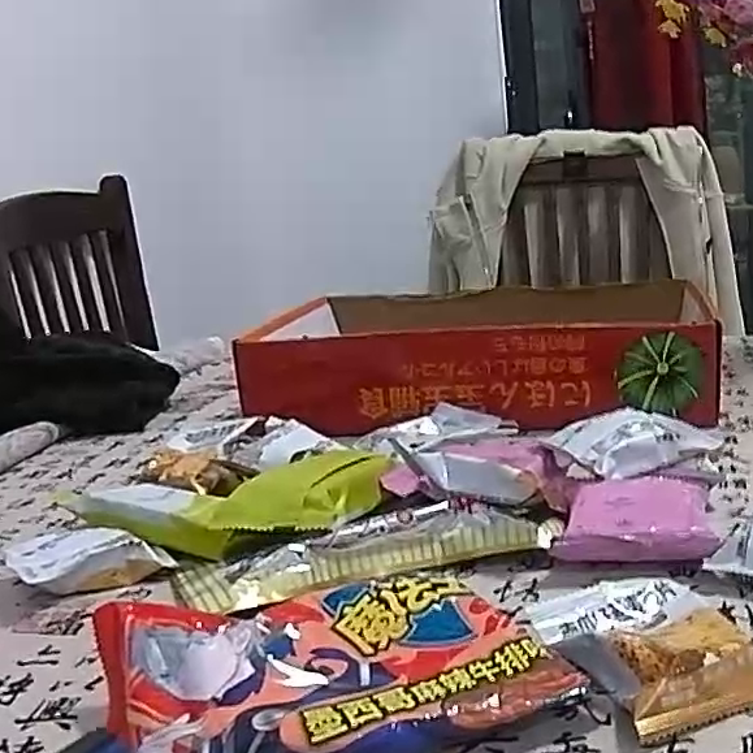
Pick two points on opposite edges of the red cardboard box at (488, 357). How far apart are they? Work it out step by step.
True size ≈ 32.0 cm
Edges: (236, 365), (719, 351)
Size in the image = sqrt((719 - 236)^2 + (365 - 351)^2) = 483 px
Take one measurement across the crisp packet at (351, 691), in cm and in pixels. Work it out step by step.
True size ≈ 14.6 cm
Edges: (109, 727), (565, 661)
Size in the image = sqrt((565 - 109)^2 + (727 - 661)^2) = 461 px
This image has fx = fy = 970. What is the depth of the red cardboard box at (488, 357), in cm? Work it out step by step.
Distance = focal length * true size / size in the image = 970 * 32.0 / 483 = 64.3 cm
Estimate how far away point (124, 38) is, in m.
1.466
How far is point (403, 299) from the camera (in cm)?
83.4
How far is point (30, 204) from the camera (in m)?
1.209
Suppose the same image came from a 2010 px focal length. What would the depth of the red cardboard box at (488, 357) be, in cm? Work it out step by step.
Distance = focal length * true size / size in the image = 2010 * 32.0 / 483 = 133.2 cm
